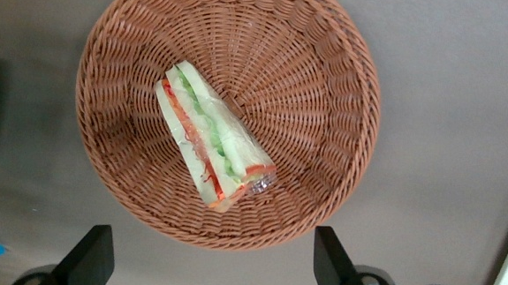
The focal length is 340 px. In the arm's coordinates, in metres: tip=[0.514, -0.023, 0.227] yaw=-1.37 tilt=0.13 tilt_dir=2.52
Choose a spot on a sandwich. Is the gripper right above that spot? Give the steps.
Sandwich: at (213, 137)
Going straight down, the gripper lands at: (241, 143)
Gap right in the image: about -0.024 m
Gap up in the image: about 0.005 m
Image right, in the arm's axes = (cos(yaw), sin(yaw)) = (cos(-1.37), sin(-1.37)) = (0.199, -0.980)
Image up, in the arm's axes = (-sin(yaw), cos(yaw)) = (0.980, 0.199)
Move = gap right * image right + gap up * image up = -0.024 * (0.199, -0.980) + 0.005 * (0.980, 0.199) = (0.000, 0.025) m
Goal = tip + move = (0.514, -0.023) + (0.000, 0.025) = (0.514, 0.002) m
Distance to move = sqrt(0.000^2 + 0.025^2) = 0.025 m
Lined up (within 0.02 m)? 0.025 >= 0.02, so no
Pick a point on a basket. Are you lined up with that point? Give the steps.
Basket: at (329, 38)
Going straight down, the gripper lands at: (241, 143)
Gap right in the image: about 0.077 m
Gap up in the image: about 0.085 m
Image right, in the arm's axes = (cos(yaw), sin(yaw)) = (cos(-1.37), sin(-1.37)) = (0.199, -0.980)
Image up, in the arm's axes = (-sin(yaw), cos(yaw)) = (0.980, 0.199)
Move = gap right * image right + gap up * image up = 0.077 * (0.199, -0.980) + 0.085 * (0.980, 0.199) = (0.099, -0.059) m
Goal = tip + move = (0.514, -0.023) + (0.099, -0.059) = (0.613, -0.082) m
Distance to move = sqrt(0.099^2 + (-0.059)^2) = 0.115 m
Lined up (within 0.02 m)? 0.115 >= 0.02, so no
